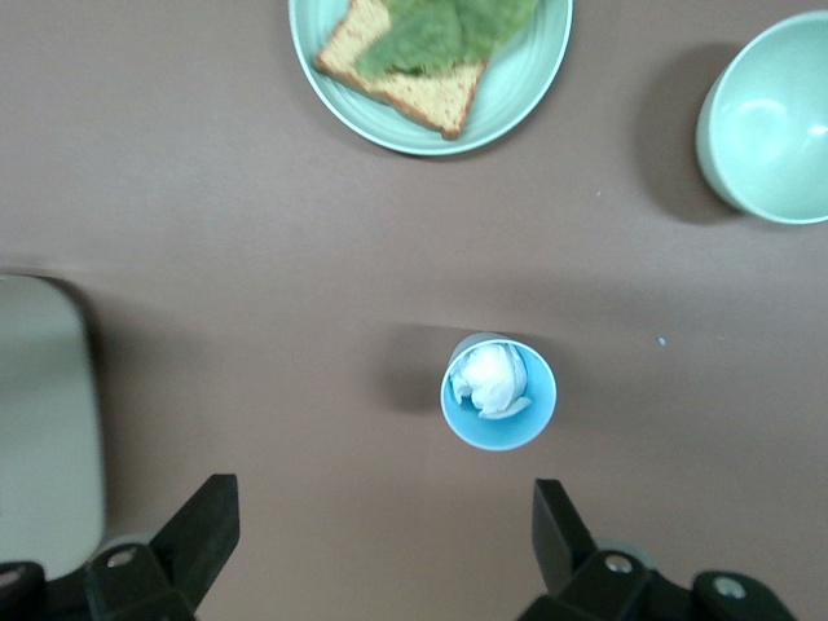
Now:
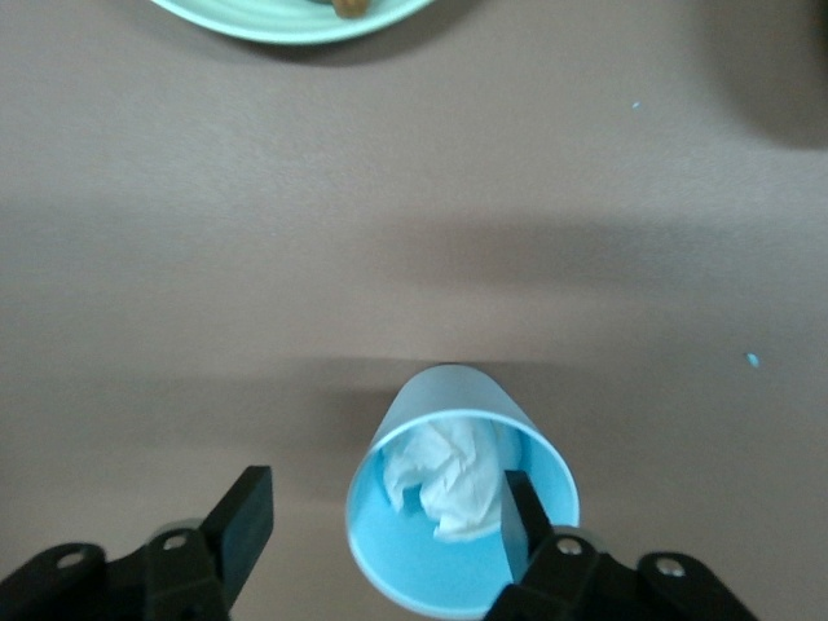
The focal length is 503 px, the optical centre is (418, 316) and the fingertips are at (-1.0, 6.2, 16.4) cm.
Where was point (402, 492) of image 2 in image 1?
[460, 396]
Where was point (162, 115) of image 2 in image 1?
[337, 181]
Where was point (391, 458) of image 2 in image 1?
[457, 375]
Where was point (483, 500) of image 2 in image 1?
[506, 398]
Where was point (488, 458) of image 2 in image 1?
[508, 378]
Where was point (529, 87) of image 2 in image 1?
[541, 180]
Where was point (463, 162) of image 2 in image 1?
[502, 218]
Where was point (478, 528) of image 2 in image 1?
[503, 412]
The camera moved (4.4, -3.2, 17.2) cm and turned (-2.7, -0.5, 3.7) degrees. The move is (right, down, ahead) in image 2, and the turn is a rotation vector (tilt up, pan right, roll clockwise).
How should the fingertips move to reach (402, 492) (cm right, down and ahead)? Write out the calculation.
Same point in image 1: (460, 396)
Lens distortion: small
Without the rotation = (460, 396) rotated by (2.7, 0.5, -3.7) degrees = (468, 369)
Shift in y = 369 - 492 = -123 px
Pixels from centre = 369 - 316 = 53 px
Depth = (focal length × move down - pixels from centre × move ahead) / shift = (503 × (-3.2) - 53 × 17.2) / (-123) = (-1609.6 - 911.6) / (-123) = -2521.2 / (-123) = 20.5 cm
Right of the camera = (x - centre x) × depth / focal length = (402 - 418) × 20.5 / 503 = -0.7 cm
Down from the camera = (y - centre y) × depth / focal length = (492 - 316) × 20.5 / 503 = 7.2 cm
Offset = (right, down, depth) - fingertips = (-0.7, 7.2, 20.5) - (-1.0, 6.2, 16.4) = (0.3, 1.0, 4.1) cm
If I closed now, would that point be between the fingertips? no
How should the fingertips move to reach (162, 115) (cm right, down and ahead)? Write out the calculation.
Same point in image 1: (337, 181)
Lens distortion: small
Without the rotation = (337, 181) rotated by (2.7, 0.5, -3.7) degrees = (331, 161)
Shift in x = 331 - 162 = 169 px
Pixels from centre = 331 - 418 = -87 px
Depth = (focal length × move right - pixels from centre × move ahead) / shift = (503 × 4.4 - (-87) × 17.2) / 169 = (2213.2 - (-1496.4)) / 169 = 3709.6 / 169 = 22.0 cm
Right of the camera = (x - centre x) × depth / focal length = (162 - 418) × 22.0 / 503 = -11.2 cm
Down from the camera = (y - centre y) × depth / focal length = (115 - 316) × 22.0 / 503 = -8.8 cm
Offset = (right, down, depth) - fingertips = (-11.2, -8.8, 22.0) - (-1.0, 6.2, 16.4) = (-10.2, -15.0, 5.6) cm
If I closed now, would that point be between the fingertips? no
